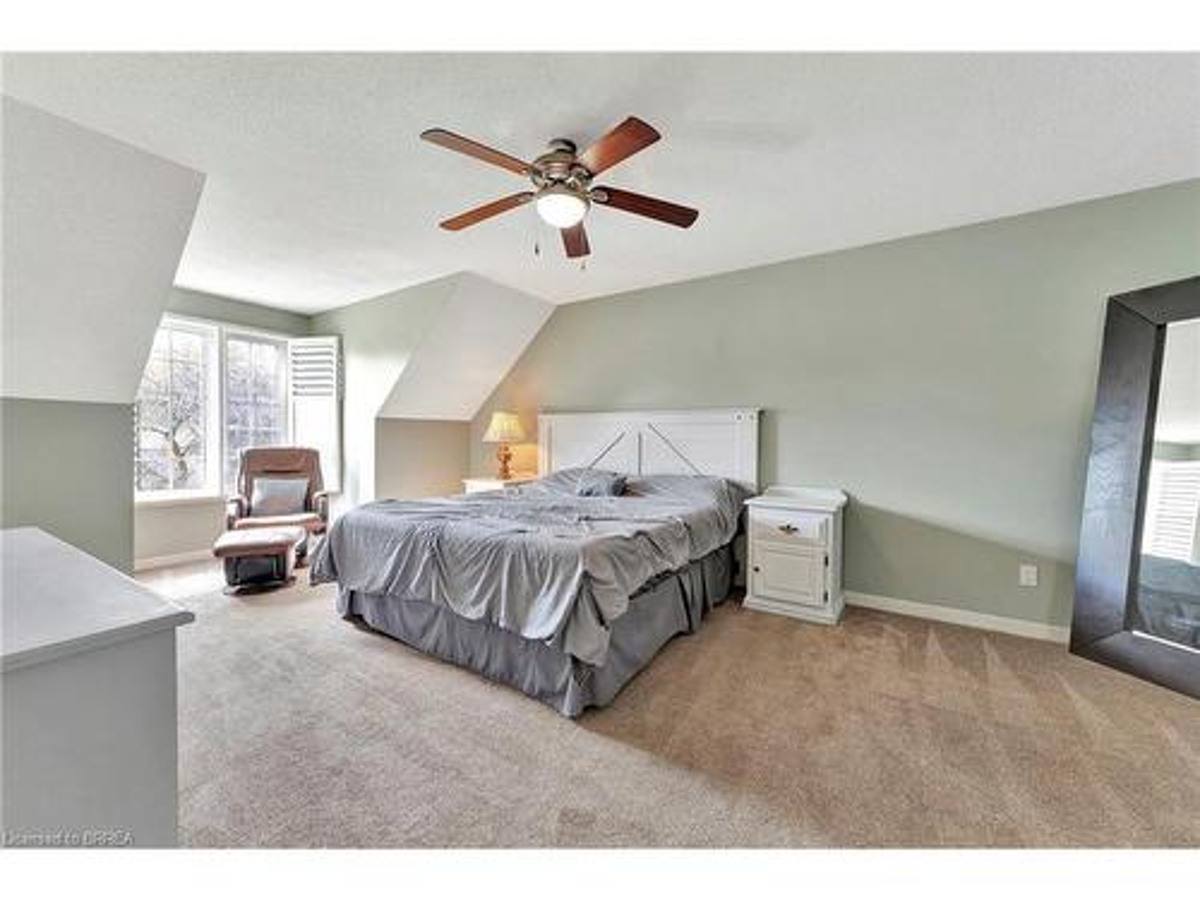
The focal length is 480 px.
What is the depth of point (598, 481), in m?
3.752
